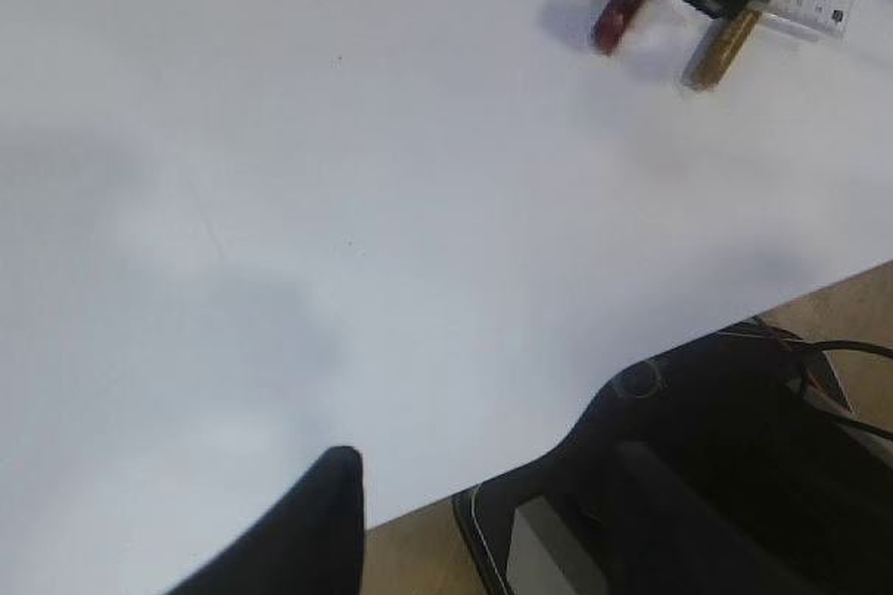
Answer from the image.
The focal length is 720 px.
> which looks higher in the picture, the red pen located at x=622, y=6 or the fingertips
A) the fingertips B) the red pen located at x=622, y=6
B) the red pen located at x=622, y=6
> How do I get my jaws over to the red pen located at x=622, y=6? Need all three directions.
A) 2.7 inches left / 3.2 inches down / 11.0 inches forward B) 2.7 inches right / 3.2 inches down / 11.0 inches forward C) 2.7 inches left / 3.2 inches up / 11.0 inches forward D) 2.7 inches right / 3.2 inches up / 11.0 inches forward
D) 2.7 inches right / 3.2 inches up / 11.0 inches forward
